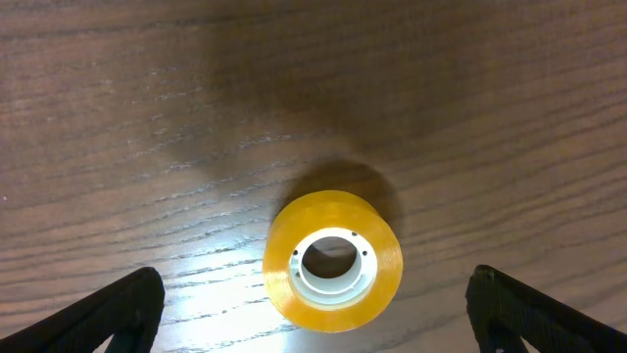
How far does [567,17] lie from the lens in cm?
12.7

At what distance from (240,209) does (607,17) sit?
0.558 ft

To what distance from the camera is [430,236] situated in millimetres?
144

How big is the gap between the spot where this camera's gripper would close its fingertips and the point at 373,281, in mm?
43

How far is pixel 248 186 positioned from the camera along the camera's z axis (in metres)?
0.136

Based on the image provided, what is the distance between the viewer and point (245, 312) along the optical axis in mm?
148

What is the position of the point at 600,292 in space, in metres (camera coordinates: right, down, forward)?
(0.141, 0.057, 0.154)

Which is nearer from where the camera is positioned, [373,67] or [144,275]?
[144,275]

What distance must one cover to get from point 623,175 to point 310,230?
0.144 meters

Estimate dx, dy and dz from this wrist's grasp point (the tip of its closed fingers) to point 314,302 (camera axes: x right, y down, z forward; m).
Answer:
(0.002, 0.017, 0.035)

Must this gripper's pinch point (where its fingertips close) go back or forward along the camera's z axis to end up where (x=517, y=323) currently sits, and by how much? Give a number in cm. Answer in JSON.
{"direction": "back", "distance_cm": 2.2}

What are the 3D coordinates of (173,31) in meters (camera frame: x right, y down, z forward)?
(-0.053, -0.055, 0.122)

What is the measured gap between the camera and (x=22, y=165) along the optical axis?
0.130 meters

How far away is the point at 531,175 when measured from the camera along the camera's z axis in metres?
0.140

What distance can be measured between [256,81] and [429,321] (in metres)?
0.136

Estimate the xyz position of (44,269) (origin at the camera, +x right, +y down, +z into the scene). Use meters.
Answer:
(-0.118, 0.042, 0.139)

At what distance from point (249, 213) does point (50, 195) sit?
84 millimetres

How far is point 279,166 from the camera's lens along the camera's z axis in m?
0.135

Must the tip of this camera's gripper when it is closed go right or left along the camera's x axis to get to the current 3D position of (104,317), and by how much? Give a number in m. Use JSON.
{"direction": "left", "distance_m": 0.045}

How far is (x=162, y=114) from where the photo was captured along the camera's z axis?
0.128 m

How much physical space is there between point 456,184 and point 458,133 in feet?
0.073

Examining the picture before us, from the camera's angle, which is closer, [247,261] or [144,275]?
[144,275]

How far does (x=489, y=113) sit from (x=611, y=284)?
0.353 feet

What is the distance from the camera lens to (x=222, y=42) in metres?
0.124
